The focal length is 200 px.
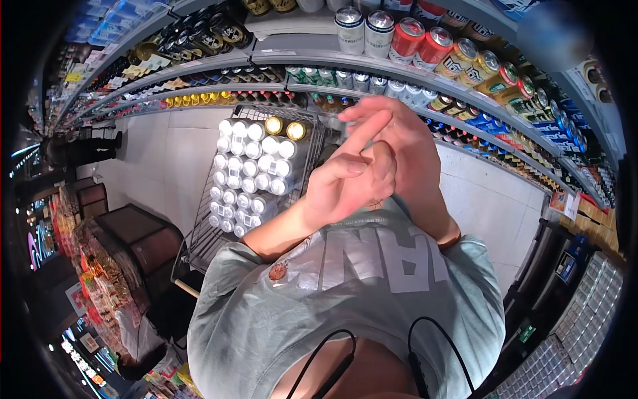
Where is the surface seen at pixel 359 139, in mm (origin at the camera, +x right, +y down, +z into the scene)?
(41, -71, 204)

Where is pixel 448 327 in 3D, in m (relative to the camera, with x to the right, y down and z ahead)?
(0.147, 0.139, 0.169)

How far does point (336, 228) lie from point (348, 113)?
0.201 metres

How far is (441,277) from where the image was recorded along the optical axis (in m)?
0.220

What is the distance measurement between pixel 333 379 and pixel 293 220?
0.695 feet

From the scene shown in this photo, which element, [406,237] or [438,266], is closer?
[438,266]

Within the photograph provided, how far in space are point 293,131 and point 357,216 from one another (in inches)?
16.78

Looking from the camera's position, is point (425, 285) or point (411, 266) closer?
point (425, 285)

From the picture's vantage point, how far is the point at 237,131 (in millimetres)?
647

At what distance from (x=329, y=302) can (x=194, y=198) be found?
6.844 feet

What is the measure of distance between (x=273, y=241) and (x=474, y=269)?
346 mm

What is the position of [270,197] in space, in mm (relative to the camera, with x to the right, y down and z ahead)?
(-196, -34, 782)

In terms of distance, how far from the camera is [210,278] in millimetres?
290

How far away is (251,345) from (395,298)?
0.165 m

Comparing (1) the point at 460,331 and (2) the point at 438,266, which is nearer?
(1) the point at 460,331

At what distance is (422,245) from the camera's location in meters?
0.262

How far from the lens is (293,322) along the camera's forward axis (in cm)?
18.6

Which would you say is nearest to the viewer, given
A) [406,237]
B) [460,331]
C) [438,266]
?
[460,331]

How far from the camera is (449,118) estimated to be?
0.725 m

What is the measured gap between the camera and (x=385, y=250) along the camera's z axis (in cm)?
26.2

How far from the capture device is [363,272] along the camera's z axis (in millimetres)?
232

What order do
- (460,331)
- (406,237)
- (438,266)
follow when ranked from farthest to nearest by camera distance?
1. (406,237)
2. (438,266)
3. (460,331)

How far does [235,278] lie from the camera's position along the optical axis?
0.276 meters
